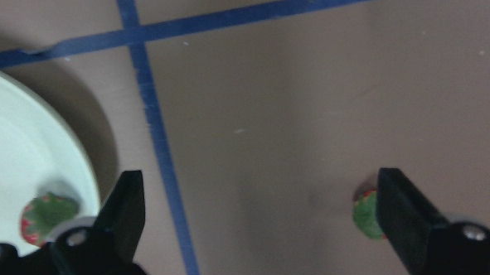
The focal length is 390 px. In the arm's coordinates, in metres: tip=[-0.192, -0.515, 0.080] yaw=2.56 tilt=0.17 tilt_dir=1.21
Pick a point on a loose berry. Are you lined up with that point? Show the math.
Loose berry: at (368, 211)
Going straight down, the gripper lands at: (247, 101)
Offset right in the image: about 0.077 m
Offset up in the image: about -0.076 m
Image right, in the arm's axes = (cos(yaw), sin(yaw)) = (cos(2.56), sin(2.56)) = (-0.836, 0.549)
Image up, in the arm's axes = (-sin(yaw), cos(yaw)) = (-0.549, -0.836)
Move = offset right * image right + offset up * image up = 0.077 * (-0.836, 0.549) + (-0.076) * (-0.549, -0.836) = (-0.023, 0.106) m
Target = tip + move = (-0.192, -0.515) + (-0.023, 0.106) = (-0.215, -0.409) m
Distance to move = sqrt((-0.023)^2 + 0.106^2) = 0.108 m
Lined up (within 0.02 m)? 0.108 >= 0.02, so no
